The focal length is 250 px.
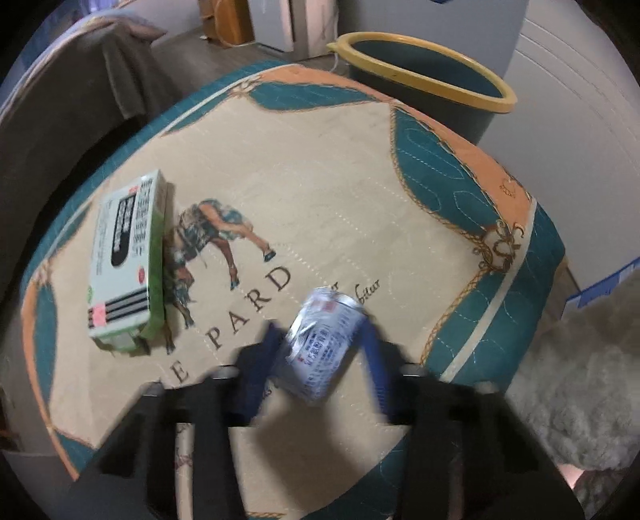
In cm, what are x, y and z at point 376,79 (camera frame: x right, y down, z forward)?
(6.1, -19.9, 20.7)

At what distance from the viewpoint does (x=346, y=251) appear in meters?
0.14

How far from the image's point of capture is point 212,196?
0.553 ft

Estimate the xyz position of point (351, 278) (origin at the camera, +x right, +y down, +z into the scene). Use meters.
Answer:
(0.017, 0.008, 0.138)

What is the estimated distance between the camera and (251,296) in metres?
0.14

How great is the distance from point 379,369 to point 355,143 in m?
0.16

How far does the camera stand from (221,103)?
8.38 inches

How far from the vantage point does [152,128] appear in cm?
20.2

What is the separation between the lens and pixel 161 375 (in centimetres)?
11.8

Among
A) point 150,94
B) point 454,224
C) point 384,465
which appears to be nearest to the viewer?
point 384,465

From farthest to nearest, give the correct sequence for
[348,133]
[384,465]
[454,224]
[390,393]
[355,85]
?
1. [355,85]
2. [348,133]
3. [454,224]
4. [384,465]
5. [390,393]

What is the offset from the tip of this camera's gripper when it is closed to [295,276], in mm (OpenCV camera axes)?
(-14, -28, 11)

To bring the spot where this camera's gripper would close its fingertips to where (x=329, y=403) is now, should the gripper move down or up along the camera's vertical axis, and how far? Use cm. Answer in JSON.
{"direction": "down", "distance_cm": 3.6}

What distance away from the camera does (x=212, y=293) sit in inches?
5.52

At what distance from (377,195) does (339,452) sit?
156 millimetres

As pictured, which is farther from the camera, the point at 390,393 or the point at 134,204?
the point at 134,204

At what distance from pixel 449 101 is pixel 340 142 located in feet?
0.44

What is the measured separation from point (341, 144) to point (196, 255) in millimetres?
136

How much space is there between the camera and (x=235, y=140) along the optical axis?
0.624ft

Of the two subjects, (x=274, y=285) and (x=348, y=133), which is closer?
(x=274, y=285)

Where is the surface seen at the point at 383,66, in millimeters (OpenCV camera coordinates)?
(64, -200, 184)

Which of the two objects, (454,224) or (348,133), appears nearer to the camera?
(454,224)

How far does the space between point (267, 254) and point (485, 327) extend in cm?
13.8

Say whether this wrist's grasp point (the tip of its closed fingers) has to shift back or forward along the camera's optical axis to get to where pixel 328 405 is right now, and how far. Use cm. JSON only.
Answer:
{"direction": "back", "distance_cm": 2.0}

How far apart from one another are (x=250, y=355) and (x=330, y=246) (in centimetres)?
8.0

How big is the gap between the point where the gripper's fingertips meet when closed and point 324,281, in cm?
2.6

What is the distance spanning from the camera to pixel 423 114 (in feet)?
0.63
